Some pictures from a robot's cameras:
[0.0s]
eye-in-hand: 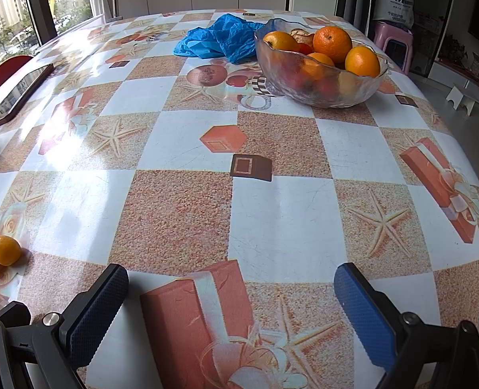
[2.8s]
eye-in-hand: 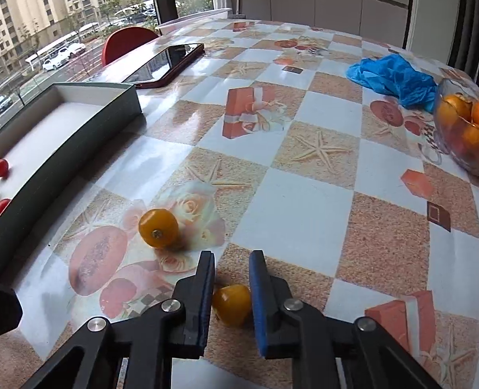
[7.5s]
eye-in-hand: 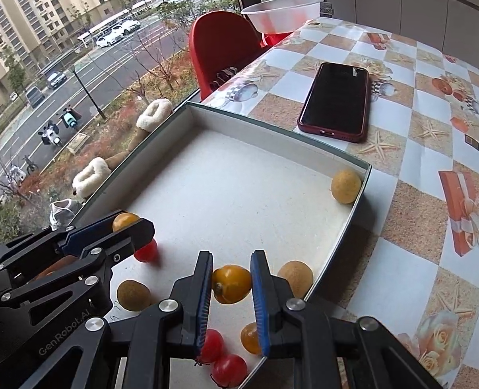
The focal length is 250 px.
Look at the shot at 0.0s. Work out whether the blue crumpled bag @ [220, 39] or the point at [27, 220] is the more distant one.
Of the pair the blue crumpled bag @ [220, 39] and the point at [27, 220], the one farther out is the blue crumpled bag @ [220, 39].
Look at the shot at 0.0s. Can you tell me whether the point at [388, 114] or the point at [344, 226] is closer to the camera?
Of the point at [388, 114] and the point at [344, 226], the lower depth value goes to the point at [344, 226].
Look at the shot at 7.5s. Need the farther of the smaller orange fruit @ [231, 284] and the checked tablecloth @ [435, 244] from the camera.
Comparing how far the smaller orange fruit @ [231, 284] and the checked tablecloth @ [435, 244] are from the camera, the farther is the checked tablecloth.
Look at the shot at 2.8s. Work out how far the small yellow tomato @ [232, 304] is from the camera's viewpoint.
Relative to the camera, the small yellow tomato @ [232, 304] sits at a depth of 10.6 cm.
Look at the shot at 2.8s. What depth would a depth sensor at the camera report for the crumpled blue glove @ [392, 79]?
The range from the camera to the crumpled blue glove @ [392, 79] is 23.3 cm.
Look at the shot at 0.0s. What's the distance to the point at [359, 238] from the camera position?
Judging by eye, the point at [359, 238] is 12.5 cm from the camera.
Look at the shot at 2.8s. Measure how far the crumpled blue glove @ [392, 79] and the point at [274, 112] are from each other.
Between the crumpled blue glove @ [392, 79] and the point at [274, 112], the distance is 16.7 cm.
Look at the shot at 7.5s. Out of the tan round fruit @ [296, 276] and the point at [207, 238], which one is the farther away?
Of the pair the tan round fruit @ [296, 276] and the point at [207, 238], the one farther out is the point at [207, 238].
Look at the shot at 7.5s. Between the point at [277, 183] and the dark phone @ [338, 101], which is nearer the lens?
For the dark phone @ [338, 101] versus the point at [277, 183], closer to the camera is the point at [277, 183].
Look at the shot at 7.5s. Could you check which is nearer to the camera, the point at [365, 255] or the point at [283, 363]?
Between the point at [365, 255] and the point at [283, 363], the one more in the foreground is the point at [283, 363].
